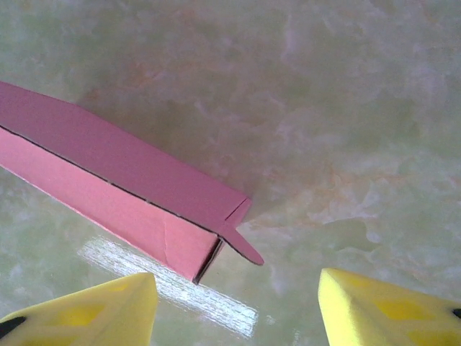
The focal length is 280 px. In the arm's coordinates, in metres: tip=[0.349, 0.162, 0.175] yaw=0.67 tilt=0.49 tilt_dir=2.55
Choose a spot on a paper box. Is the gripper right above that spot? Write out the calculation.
Paper box: pixel (149, 198)
Going straight down, the gripper lands at: (265, 219)
Error right in the image ≈ -0.043 m
Error up in the image ≈ 0.028 m
Image right, in the arm's axes = (cos(yaw), sin(yaw)) = (cos(0.67), sin(0.67)) = (0.784, 0.621)
Image up, in the arm's axes = (-sin(yaw), cos(yaw)) = (-0.621, 0.784)
Move = error right * image right + error up * image up = -0.043 * (0.784, 0.621) + 0.028 * (-0.621, 0.784) = (-0.051, -0.005) m
New position = tip + move = (0.349, 0.162) + (-0.051, -0.005) = (0.298, 0.157) m
Length of the move = sqrt((-0.051)^2 + (-0.005)^2) = 0.051 m
Lined up (within 0.02 m)? 0.051 >= 0.02, so no
